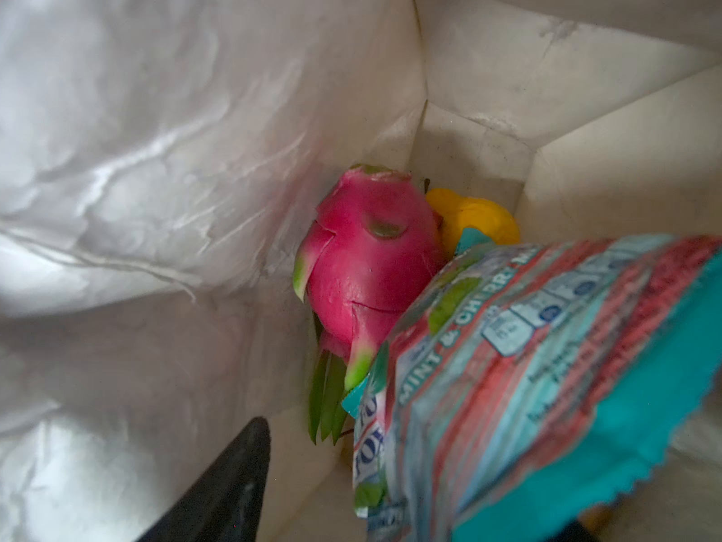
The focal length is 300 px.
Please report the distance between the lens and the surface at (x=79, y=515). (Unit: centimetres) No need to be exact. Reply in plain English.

The camera is separated from the surface at (x=79, y=515) by 9 centimetres.

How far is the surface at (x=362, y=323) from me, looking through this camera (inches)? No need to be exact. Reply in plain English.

Along the camera's viewing axis, the surface at (x=362, y=323) is 6 inches out.

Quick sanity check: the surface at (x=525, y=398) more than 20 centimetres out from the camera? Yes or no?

No

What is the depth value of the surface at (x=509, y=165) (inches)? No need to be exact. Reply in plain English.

The camera sees the surface at (x=509, y=165) at a depth of 9 inches.

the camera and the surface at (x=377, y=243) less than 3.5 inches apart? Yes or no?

No

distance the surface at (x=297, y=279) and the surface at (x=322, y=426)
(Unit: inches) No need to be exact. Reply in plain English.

Going straight from the surface at (x=297, y=279) to the surface at (x=322, y=426) covers 4 inches.

